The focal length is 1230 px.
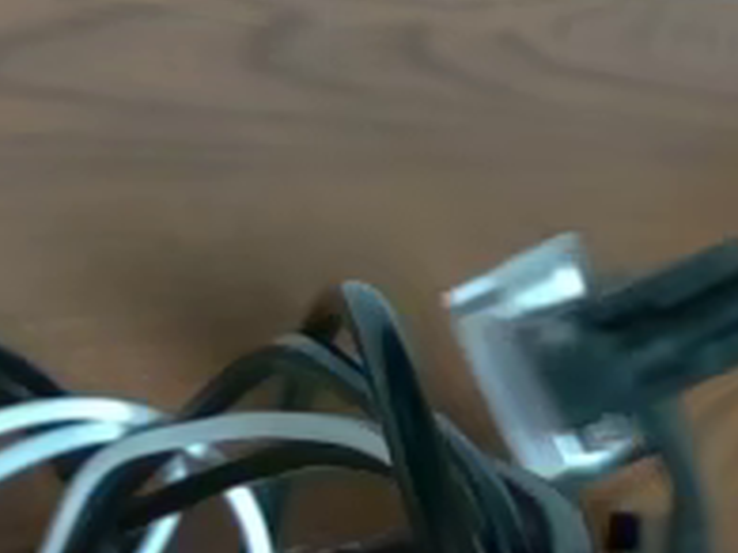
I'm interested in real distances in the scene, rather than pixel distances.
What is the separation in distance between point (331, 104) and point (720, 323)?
1.354 ft

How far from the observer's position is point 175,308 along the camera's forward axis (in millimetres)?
484

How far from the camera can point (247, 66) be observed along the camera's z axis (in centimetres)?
57.9

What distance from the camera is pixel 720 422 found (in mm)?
584

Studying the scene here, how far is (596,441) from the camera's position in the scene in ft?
0.661

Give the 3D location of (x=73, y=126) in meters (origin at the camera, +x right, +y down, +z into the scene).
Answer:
(-0.116, -0.059, 0.513)

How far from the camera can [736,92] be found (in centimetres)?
77.0

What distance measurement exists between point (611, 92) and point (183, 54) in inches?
10.32

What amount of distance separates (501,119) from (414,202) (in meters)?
0.095

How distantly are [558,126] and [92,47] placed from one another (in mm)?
249

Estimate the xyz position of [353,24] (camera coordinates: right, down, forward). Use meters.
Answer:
(-0.005, -0.126, 0.631)

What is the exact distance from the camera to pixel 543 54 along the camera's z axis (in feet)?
2.280

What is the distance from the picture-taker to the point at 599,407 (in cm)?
20.0

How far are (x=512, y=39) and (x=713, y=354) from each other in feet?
1.697

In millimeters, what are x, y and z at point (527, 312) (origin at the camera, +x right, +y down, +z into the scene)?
(27, 6, 205)

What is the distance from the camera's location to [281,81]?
58.3 cm

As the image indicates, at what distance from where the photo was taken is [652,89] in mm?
727

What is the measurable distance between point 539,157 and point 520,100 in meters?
0.038
